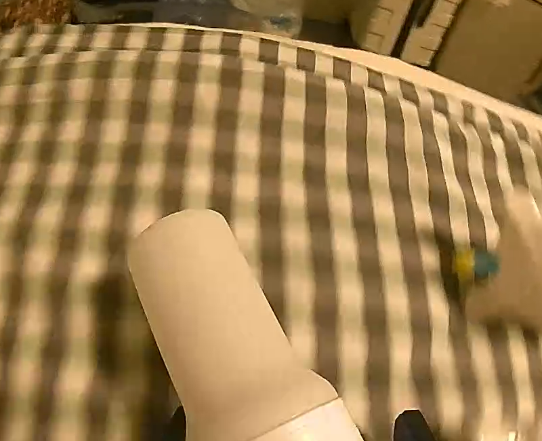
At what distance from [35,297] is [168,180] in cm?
6.2

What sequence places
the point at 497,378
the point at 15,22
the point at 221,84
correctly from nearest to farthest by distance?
the point at 497,378 → the point at 221,84 → the point at 15,22

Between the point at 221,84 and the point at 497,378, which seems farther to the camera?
the point at 221,84

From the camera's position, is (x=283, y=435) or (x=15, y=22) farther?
(x=15, y=22)

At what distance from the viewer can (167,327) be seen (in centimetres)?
9.9

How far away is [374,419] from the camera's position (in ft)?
0.383

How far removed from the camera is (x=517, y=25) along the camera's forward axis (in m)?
1.142

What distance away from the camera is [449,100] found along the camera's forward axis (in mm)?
200

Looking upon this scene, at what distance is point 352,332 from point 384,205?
5.5 centimetres

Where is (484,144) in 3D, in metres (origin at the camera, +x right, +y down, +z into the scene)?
(0.104, -0.042, 0.187)

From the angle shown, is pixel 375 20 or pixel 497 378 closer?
pixel 497 378

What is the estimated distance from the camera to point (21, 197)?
138 millimetres

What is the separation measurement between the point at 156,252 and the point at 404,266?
9.1 centimetres

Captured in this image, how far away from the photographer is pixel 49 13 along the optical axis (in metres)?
1.103

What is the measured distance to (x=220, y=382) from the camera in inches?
3.45

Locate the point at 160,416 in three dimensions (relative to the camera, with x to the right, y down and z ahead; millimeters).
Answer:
(-33, 55, 108)

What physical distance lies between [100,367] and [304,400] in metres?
0.068

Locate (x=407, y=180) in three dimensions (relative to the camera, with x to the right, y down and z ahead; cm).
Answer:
(5.6, -1.8, 16.8)

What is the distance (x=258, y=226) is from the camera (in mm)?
147

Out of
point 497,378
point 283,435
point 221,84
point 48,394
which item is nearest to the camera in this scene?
point 283,435

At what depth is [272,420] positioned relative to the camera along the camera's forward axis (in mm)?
76

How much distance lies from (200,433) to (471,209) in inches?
5.68

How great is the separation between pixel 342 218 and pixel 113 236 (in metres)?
0.083
